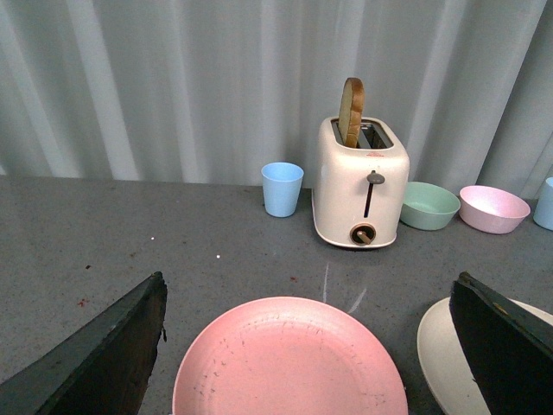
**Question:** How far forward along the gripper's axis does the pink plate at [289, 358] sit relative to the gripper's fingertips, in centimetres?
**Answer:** 18.5

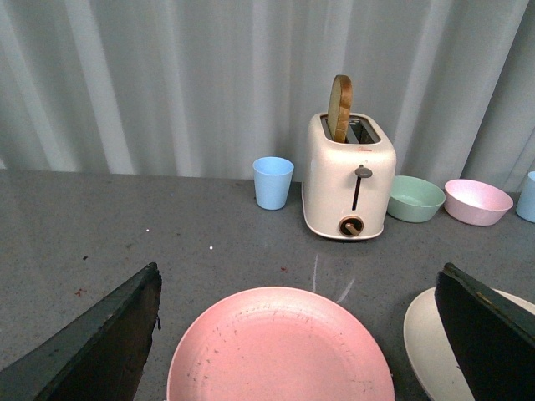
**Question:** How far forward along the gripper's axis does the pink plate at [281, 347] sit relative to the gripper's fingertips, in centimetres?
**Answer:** 18.2

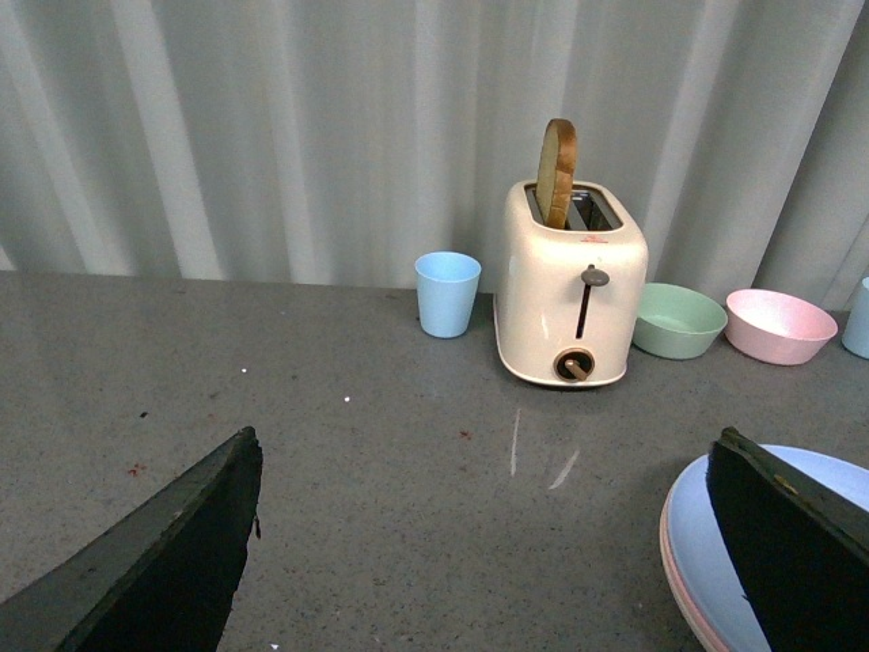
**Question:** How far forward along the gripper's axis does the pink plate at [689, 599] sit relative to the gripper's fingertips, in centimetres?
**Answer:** 13.4

